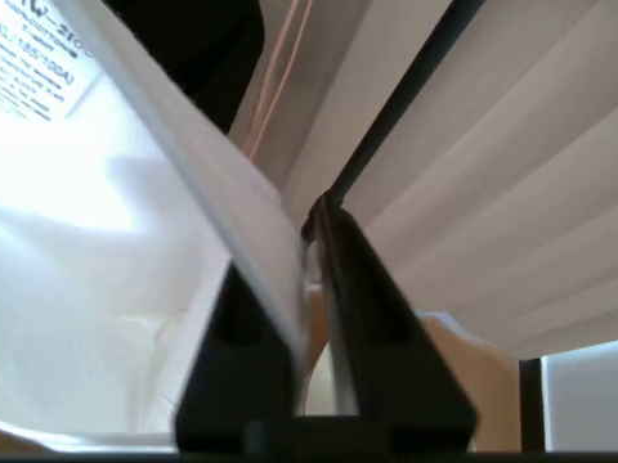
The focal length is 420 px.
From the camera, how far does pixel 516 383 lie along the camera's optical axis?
149.9cm

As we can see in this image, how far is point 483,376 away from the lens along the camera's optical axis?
1.478 metres

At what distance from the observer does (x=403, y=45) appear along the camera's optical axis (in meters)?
0.629

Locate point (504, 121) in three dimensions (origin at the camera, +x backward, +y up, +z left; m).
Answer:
(-0.706, 0.178, -0.314)

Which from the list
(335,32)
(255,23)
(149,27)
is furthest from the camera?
(335,32)

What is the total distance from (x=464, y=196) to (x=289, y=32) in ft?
1.568

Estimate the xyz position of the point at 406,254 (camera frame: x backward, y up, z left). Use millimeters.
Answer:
(-1136, -61, -255)

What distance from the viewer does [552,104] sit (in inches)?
26.06

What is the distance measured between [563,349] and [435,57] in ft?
4.405

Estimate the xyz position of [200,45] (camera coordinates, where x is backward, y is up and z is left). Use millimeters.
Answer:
(-504, 230, 134)

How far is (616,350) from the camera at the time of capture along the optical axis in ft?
3.978

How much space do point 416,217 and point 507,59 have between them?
43.0 centimetres

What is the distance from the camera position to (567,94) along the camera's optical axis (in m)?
0.642

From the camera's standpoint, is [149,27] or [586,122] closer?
[149,27]

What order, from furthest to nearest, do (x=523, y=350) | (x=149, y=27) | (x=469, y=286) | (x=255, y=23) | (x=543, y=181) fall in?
(x=523, y=350) → (x=469, y=286) → (x=543, y=181) → (x=255, y=23) → (x=149, y=27)

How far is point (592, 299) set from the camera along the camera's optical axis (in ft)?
3.590

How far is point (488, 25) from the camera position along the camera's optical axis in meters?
0.582

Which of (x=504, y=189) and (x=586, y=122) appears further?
(x=504, y=189)

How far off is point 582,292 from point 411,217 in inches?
18.64

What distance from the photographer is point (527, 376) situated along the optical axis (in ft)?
4.814

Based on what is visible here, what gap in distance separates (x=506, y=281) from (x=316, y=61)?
787 mm

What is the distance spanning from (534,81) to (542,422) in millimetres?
1145
